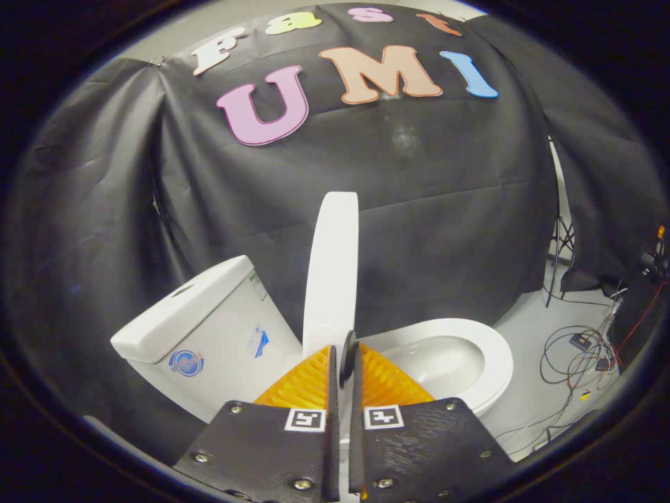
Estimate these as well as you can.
Is the white tank at column 205, row 328 or is the open bowl at column 443, row 360 the farther one from the camera? Reply in plain English.
Answer:
The open bowl is more distant.
how far away is pixel column 451, row 317 from the camera in this shot
No need to be exact. Reply in plain English.
Answer:
I'd say 75 cm.
What's the distance to pixel column 343, row 110 from the camera position? No need to be exact. Reply in plain English.
Answer:
Pixel column 343, row 110 sits about 58 cm away.
Is pixel column 418, row 397 at less than 4 cm from the camera?
Answer:
Nope
What's the camera's distance to pixel column 468, row 395? No need to be exact. Reply in plain English.
Answer:
26 cm.
Please determine how far apart the white tank at column 205, row 328 and the open bowl at column 443, row 360 are. No need to be exact. Reply in plain English.
Answer:
About 47 cm, straight-line.
